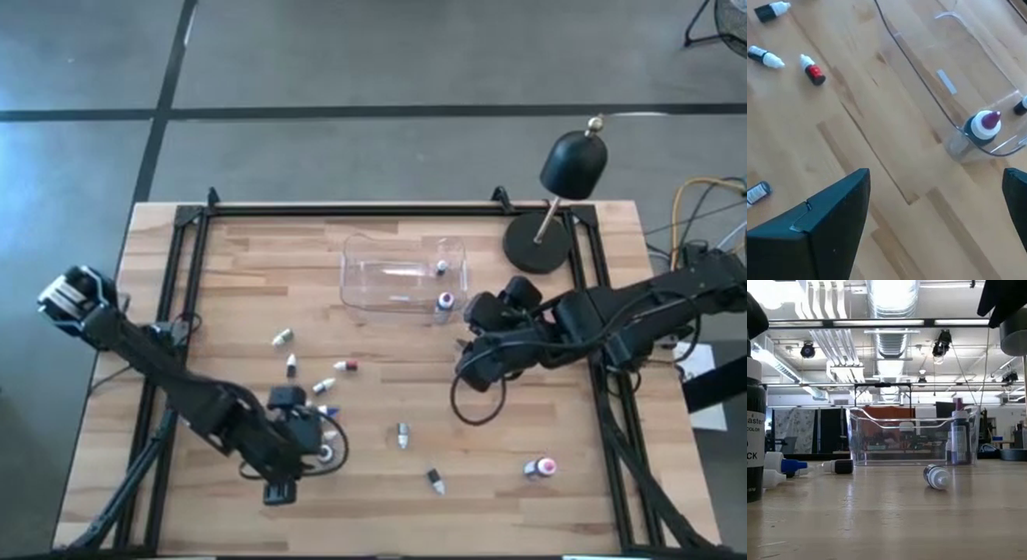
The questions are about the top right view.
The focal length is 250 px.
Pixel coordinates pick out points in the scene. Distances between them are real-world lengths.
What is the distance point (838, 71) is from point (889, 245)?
0.244 meters

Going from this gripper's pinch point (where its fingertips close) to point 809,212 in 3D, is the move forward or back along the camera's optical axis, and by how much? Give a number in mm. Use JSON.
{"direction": "back", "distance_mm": 36}

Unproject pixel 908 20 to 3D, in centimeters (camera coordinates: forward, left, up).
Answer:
(39.9, -3.4, 19.0)

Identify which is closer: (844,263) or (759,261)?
(759,261)

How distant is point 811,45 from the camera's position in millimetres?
383

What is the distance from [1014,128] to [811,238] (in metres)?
0.354

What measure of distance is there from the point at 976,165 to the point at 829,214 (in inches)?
11.66

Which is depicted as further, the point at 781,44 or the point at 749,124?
the point at 781,44

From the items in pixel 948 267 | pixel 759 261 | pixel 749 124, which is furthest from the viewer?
pixel 749 124

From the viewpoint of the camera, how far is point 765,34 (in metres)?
0.387

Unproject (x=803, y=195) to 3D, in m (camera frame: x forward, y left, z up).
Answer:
(0.323, 0.100, -0.067)

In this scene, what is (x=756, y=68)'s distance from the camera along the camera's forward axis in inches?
14.62

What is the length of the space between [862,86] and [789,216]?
1.016 feet

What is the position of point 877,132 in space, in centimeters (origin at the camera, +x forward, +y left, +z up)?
(34.6, 1.1, 1.0)

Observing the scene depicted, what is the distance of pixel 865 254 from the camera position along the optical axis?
30.3 cm

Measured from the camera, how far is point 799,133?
0.345 m

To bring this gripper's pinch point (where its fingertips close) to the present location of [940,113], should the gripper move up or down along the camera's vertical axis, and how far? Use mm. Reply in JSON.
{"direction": "up", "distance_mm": 55}

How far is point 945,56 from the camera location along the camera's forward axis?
381 mm

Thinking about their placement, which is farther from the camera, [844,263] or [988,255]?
[988,255]

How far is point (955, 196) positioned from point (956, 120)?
0.106m

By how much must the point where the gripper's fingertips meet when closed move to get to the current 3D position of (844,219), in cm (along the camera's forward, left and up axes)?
(-2.7, 3.7, -0.6)

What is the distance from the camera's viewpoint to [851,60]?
377mm

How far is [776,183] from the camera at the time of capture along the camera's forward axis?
0.327m

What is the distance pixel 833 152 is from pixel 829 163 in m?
0.015

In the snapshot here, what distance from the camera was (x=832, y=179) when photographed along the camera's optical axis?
32.8cm

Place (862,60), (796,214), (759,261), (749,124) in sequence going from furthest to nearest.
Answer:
(862,60) → (749,124) → (796,214) → (759,261)

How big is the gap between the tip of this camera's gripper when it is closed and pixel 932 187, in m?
0.225
